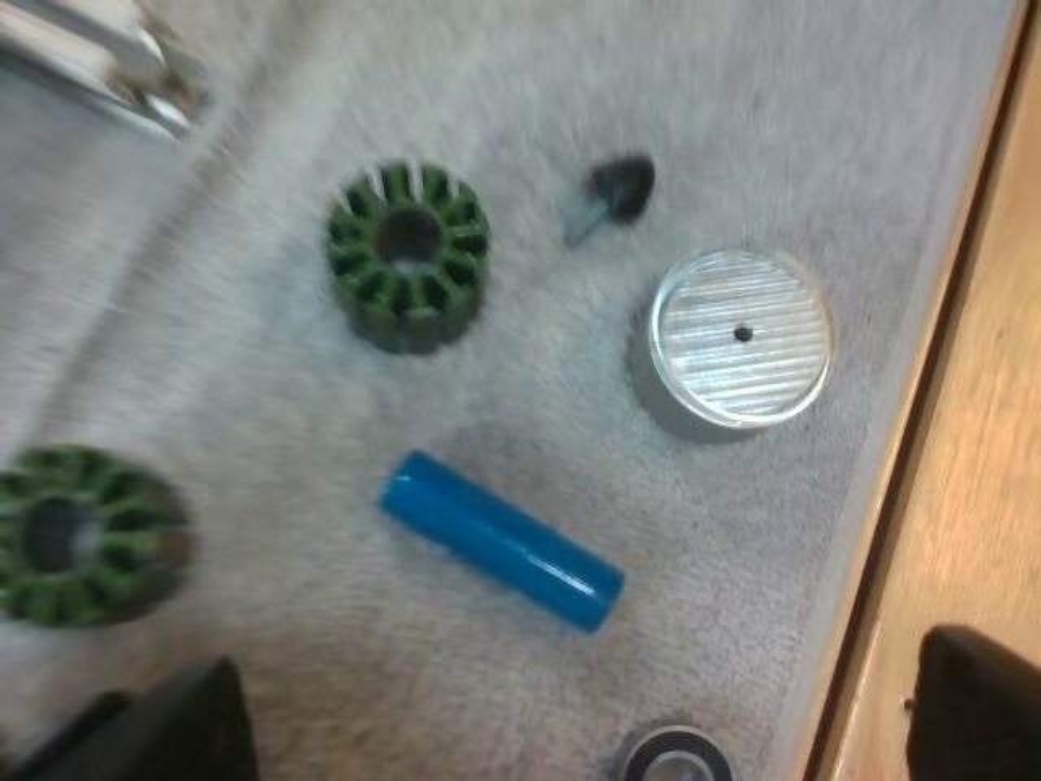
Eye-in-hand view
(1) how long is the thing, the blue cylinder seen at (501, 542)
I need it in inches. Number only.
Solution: 2.4
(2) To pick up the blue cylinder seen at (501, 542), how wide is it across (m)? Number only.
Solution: 0.017
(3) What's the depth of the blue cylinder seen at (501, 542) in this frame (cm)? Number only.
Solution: 23.5
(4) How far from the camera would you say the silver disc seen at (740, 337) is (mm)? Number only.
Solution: 243
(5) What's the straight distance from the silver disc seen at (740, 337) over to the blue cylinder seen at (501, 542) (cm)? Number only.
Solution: 7.7
